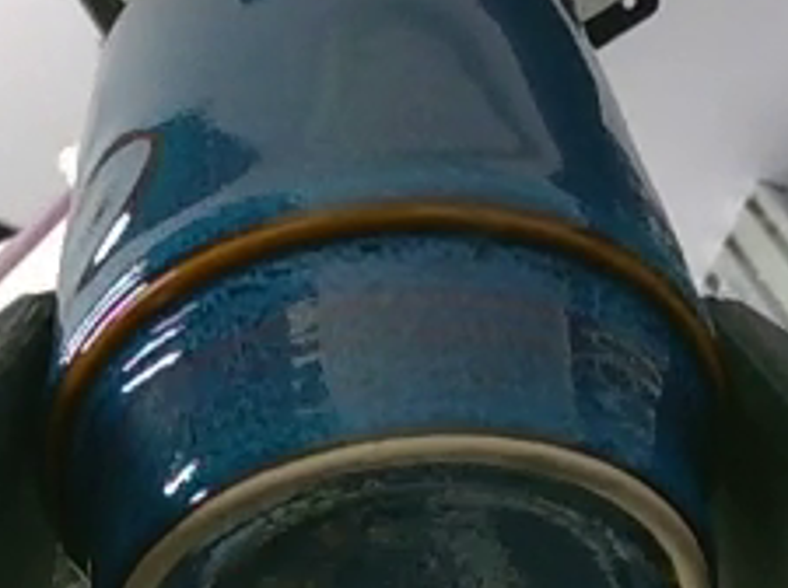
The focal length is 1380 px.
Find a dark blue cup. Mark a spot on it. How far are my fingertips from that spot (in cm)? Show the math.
Where the fingertips would meet: at (386, 326), depth ≈ 14.9 cm
Dark blue cup: at (383, 344), depth ≈ 10.1 cm
Forward = object depth − fingertip depth = 10.1 − 14.9 = -4.8 cm
Right of the fingertips ≈ 0.0 cm
Down from the fingertips ≈ -0.5 cm
Distance = √(forward² + right² + down²) = √((-4.8)² + 0.0² + (-0.5)²) = 4.8 cm
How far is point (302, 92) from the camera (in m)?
0.123
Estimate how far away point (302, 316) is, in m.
0.103
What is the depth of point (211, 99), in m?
0.126
